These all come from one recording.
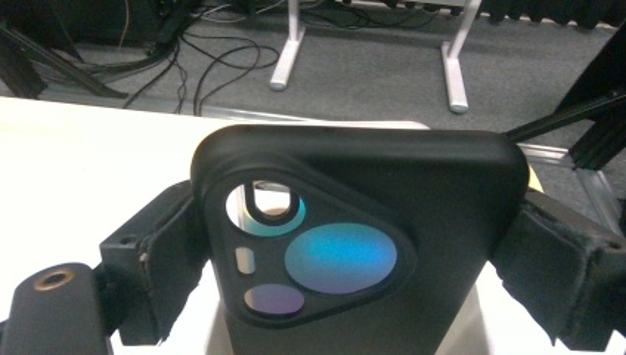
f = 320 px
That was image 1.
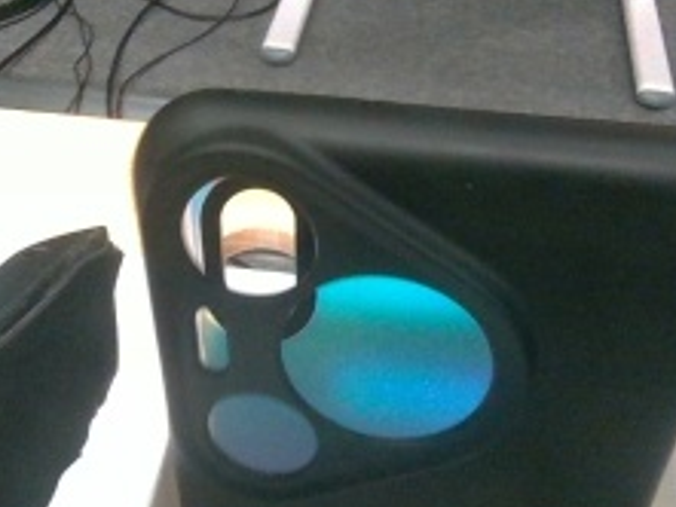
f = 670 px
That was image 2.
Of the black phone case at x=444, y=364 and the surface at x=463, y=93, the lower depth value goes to the black phone case at x=444, y=364.
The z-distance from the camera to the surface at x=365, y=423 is 88mm.
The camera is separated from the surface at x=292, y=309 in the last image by 81mm.
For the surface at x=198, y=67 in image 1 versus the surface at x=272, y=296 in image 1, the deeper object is the surface at x=198, y=67 in image 1.
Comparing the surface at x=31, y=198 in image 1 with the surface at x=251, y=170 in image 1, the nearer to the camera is the surface at x=251, y=170 in image 1.
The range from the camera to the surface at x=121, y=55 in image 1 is 1406mm.
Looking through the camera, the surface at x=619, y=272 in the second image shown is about 77mm away.
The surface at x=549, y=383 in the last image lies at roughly 85mm from the camera.
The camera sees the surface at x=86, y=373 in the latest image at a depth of 82mm.
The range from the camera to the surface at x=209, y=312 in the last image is 82mm.
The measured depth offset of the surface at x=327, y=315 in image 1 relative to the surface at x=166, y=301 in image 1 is 23mm.
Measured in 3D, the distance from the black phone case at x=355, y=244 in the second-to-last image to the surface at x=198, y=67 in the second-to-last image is 1527mm.
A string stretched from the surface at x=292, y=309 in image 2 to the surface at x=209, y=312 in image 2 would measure 10mm.
